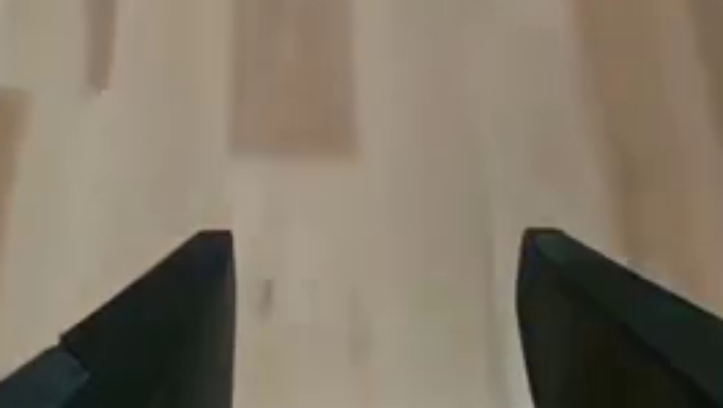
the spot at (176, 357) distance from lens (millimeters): 73
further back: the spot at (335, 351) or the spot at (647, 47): spot at (647, 47)
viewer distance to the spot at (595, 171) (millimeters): 334
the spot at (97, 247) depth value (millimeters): 300
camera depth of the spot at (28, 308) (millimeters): 290
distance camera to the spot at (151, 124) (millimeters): 319
